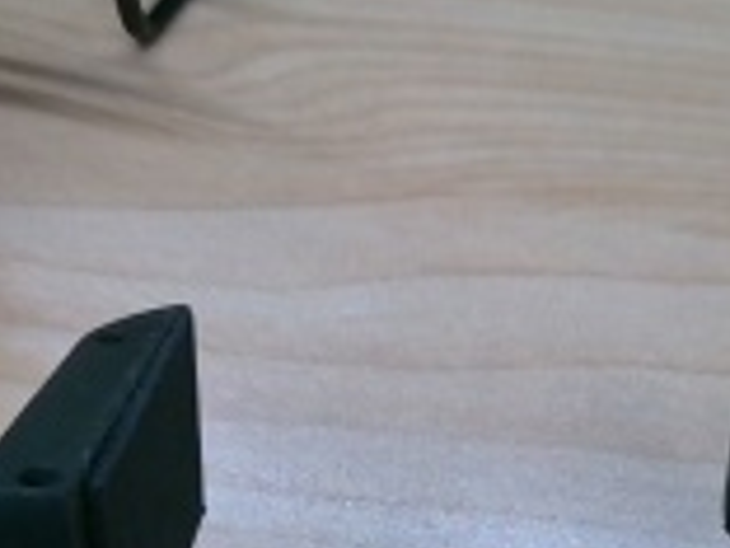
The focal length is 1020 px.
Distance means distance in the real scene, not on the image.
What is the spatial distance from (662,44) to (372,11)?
0.173 ft

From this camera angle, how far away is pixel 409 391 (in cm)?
14.0

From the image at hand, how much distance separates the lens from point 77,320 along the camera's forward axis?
0.151 m

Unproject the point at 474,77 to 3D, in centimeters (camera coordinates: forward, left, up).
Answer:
(17.9, -1.9, 3.4)

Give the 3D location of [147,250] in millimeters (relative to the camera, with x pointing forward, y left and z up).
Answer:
(158, 33, 3)

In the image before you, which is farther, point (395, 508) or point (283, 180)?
point (283, 180)

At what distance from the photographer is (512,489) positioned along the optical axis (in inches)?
5.12

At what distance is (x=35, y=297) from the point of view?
154 mm

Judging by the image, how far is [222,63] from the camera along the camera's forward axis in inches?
7.28

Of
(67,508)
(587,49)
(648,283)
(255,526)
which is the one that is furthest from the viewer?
(587,49)

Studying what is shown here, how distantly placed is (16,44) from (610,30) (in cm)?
10.8

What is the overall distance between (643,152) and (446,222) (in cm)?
3.5

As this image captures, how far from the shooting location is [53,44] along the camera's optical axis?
191 mm

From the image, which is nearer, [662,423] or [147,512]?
[147,512]

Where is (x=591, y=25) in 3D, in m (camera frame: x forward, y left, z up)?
(0.186, -0.041, 0.044)

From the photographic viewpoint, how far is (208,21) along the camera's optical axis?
193 millimetres

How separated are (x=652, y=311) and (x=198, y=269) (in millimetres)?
68

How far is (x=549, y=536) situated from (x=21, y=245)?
0.303 feet

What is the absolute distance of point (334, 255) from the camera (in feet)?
0.511

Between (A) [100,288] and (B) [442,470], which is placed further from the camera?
(A) [100,288]

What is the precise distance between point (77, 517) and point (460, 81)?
127 millimetres

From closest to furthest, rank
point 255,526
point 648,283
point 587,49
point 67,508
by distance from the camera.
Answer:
point 67,508
point 255,526
point 648,283
point 587,49

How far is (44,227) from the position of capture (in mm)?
163
